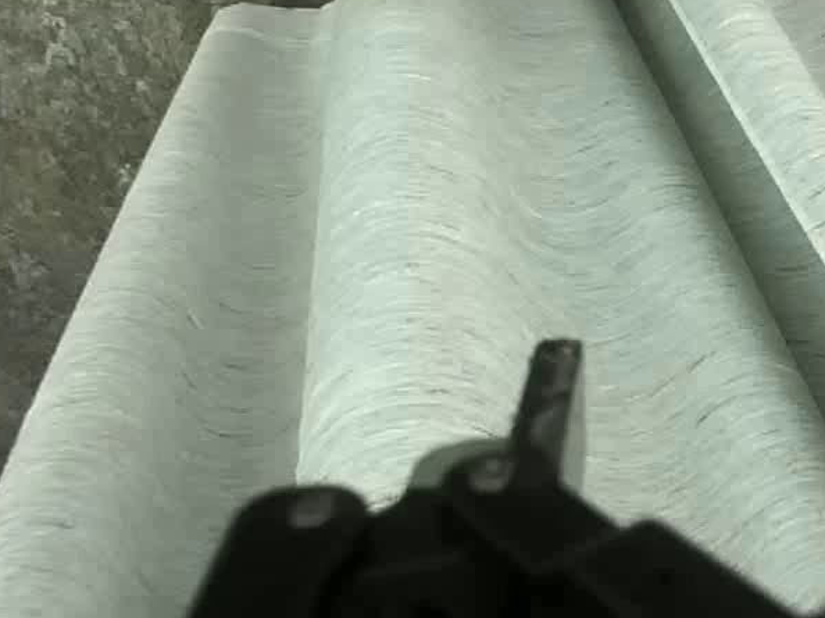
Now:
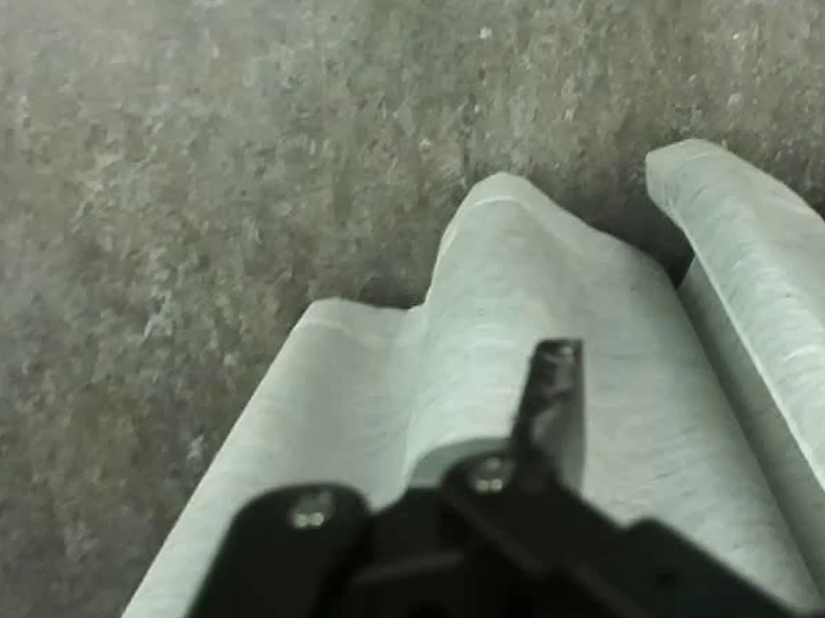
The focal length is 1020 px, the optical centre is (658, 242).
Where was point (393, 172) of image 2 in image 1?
out of view
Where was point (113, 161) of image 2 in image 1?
out of view
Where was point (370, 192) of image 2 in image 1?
out of view
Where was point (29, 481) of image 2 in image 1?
out of view
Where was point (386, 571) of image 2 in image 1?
on the gripper
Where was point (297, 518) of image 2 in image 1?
on the gripper
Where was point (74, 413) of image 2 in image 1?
out of view
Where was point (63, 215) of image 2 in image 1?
out of view
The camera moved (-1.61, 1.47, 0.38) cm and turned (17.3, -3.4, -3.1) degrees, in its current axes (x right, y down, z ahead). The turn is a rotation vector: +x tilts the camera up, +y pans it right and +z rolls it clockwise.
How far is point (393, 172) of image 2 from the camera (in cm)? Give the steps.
Same point in image 1: out of view, so can't triangulate
Depth by eye ≈ 125.2 cm
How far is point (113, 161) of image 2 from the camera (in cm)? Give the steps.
Same point in image 1: out of view, so can't triangulate
Depth by eye ≈ 119.8 cm
